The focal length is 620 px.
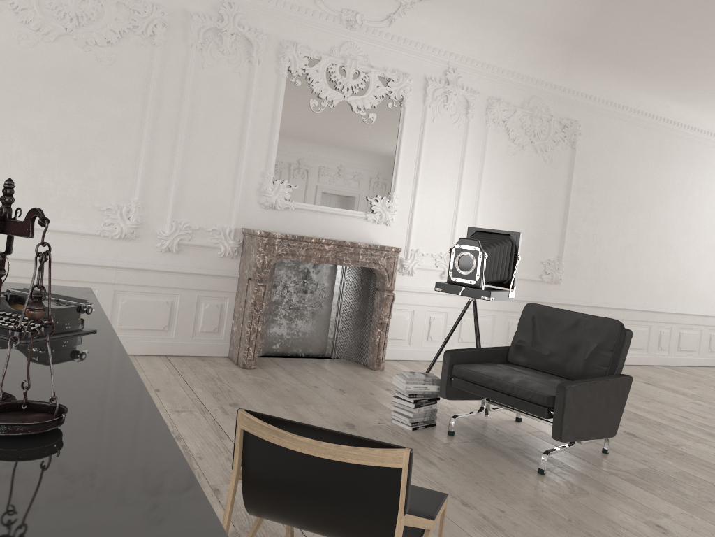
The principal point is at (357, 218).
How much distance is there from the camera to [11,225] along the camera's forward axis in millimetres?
1300

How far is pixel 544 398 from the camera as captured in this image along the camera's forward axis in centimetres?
383

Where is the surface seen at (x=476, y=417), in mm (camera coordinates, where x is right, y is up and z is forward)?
(953, -1584, 4943)

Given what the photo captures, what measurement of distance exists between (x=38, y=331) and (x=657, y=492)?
3.84 m

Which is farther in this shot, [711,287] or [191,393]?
[711,287]

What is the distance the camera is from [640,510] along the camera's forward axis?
3.48m

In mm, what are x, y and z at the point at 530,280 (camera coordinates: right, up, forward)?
(2127, -750, 7598)

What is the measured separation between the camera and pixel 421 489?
2368mm

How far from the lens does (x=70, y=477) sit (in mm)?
1028

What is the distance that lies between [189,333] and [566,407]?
3.44m

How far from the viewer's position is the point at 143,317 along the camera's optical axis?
551 centimetres

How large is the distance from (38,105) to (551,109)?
5.68 metres

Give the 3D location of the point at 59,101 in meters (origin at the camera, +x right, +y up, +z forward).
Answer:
(-2.48, 0.98, 5.15)

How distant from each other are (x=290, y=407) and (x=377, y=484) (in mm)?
2907

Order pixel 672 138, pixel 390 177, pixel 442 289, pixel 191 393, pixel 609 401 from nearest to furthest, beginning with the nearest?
1. pixel 609 401
2. pixel 191 393
3. pixel 442 289
4. pixel 390 177
5. pixel 672 138

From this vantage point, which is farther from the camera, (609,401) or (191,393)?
(191,393)

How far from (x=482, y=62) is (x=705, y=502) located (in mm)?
4930

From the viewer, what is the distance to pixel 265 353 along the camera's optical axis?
244 inches

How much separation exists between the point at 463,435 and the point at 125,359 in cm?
317

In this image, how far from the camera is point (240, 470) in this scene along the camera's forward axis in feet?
6.27

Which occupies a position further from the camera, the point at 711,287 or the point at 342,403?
the point at 711,287

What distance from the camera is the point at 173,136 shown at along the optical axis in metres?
5.58

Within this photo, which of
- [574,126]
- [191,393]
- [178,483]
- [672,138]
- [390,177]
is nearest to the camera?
[178,483]
